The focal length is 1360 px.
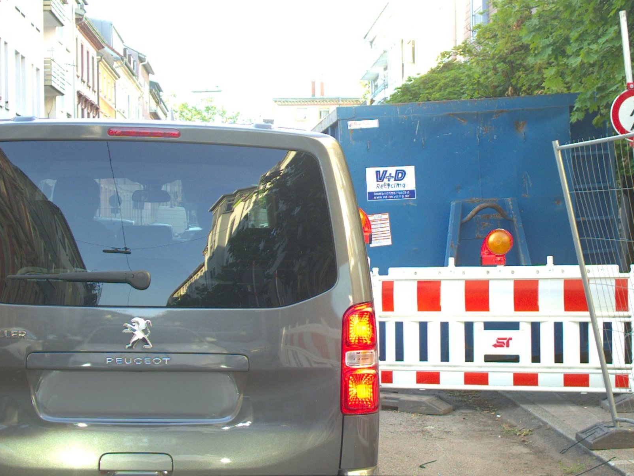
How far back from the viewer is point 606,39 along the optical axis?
1157 centimetres

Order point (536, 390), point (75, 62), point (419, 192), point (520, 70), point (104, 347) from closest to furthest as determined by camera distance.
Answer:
point (104, 347)
point (536, 390)
point (419, 192)
point (520, 70)
point (75, 62)

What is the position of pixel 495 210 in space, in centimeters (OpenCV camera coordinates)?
(158, -24, 1203)

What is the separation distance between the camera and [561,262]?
40.8 feet

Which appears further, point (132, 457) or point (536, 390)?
point (536, 390)

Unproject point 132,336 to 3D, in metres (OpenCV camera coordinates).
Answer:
(-0.65, 0.34, 4.77)

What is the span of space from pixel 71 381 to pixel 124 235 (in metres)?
0.54

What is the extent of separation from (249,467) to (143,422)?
41cm

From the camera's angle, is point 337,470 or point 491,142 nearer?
point 337,470

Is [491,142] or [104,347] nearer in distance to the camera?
[104,347]

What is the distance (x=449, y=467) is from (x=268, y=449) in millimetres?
4070

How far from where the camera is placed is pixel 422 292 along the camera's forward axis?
11.0 meters

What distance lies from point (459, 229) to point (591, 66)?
2197 mm

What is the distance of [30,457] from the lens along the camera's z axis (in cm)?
475

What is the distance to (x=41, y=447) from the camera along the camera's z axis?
4.75 metres

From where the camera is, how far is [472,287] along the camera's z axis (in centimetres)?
1089

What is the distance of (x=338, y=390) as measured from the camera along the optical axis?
16.0 ft

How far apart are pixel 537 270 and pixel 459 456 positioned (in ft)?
11.7

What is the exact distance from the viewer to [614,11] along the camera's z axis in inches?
460

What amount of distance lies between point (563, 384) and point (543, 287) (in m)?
0.77

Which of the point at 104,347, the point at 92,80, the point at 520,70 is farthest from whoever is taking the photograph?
the point at 92,80

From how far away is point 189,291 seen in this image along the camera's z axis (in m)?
4.88

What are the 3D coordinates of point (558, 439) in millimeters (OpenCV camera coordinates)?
(1720, 1424, 9669)
